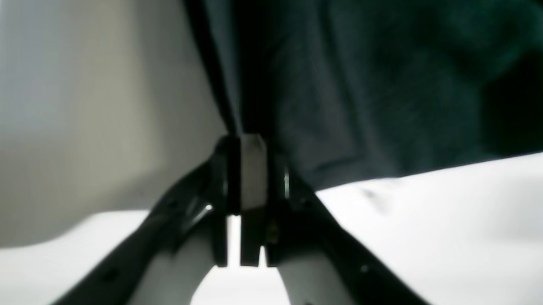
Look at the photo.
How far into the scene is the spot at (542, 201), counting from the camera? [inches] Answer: about 6 in
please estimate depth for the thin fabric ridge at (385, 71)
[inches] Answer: about 5 in
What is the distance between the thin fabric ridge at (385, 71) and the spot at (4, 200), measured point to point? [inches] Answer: about 7 in
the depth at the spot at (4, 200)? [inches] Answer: about 5 in
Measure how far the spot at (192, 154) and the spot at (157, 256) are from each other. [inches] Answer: about 3 in
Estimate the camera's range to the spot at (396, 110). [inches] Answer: about 5 in
